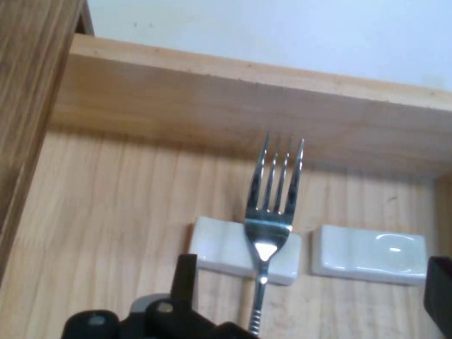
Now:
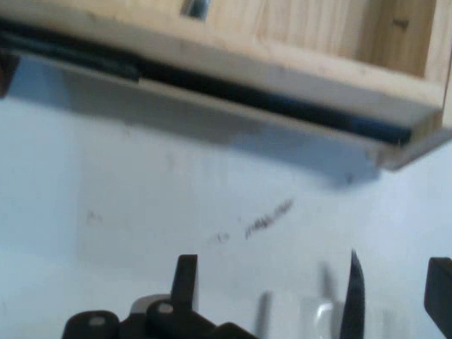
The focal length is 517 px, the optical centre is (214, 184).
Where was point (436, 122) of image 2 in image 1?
out of view
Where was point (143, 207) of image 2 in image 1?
out of view
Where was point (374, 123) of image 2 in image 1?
out of view
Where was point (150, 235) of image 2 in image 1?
out of view
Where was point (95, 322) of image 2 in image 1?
on the gripper
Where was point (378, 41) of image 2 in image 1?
out of view
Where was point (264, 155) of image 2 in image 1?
out of view
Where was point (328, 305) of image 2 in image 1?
out of view
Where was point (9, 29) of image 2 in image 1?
out of view
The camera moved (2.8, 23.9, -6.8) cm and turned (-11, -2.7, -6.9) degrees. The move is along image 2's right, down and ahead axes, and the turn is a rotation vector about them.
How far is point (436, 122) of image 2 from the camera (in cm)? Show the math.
In image 1: out of view, so can't triangulate
Depth ≈ 30.5 cm
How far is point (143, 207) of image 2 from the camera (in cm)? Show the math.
In image 1: out of view, so can't triangulate
Depth ≈ 37.3 cm
